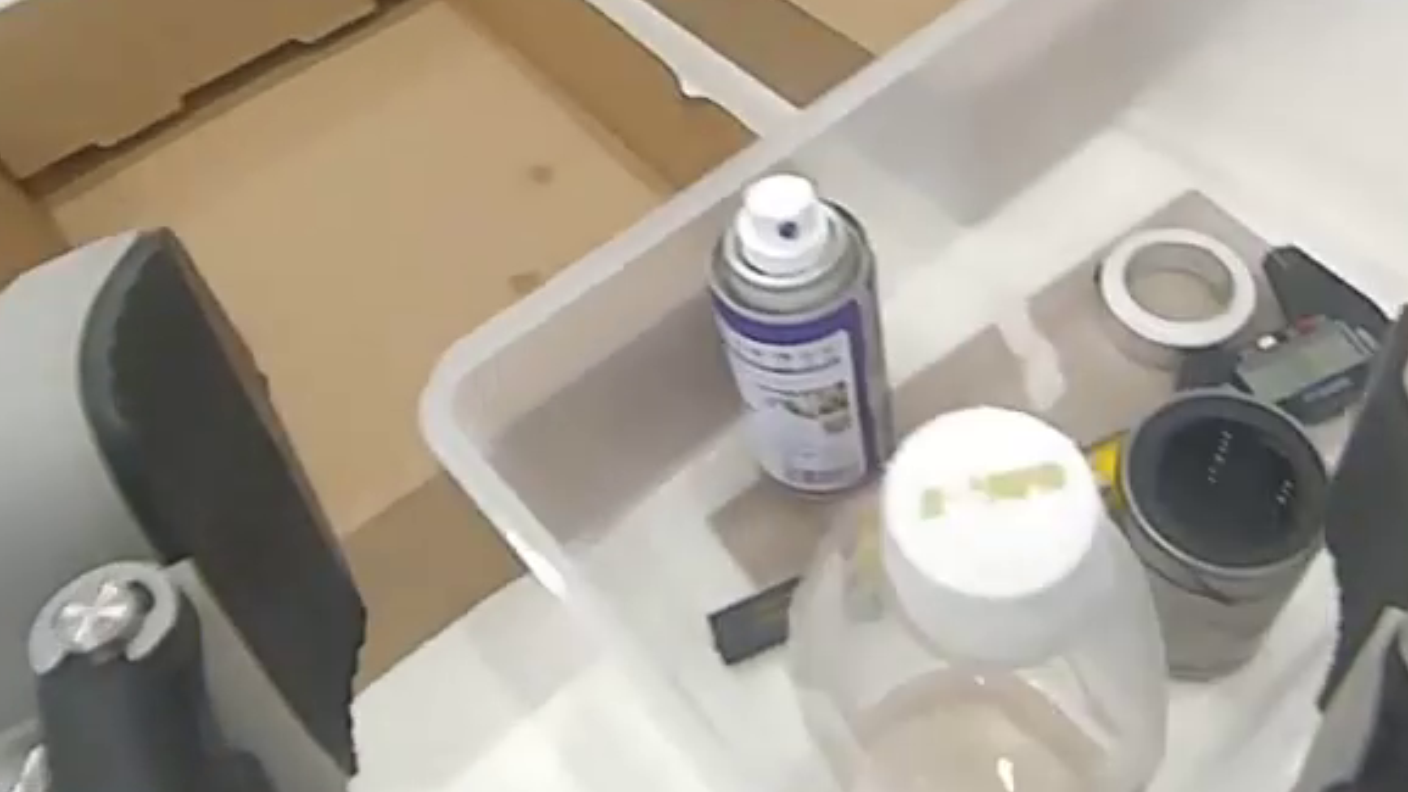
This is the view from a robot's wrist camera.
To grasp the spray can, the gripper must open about 4.2 cm.
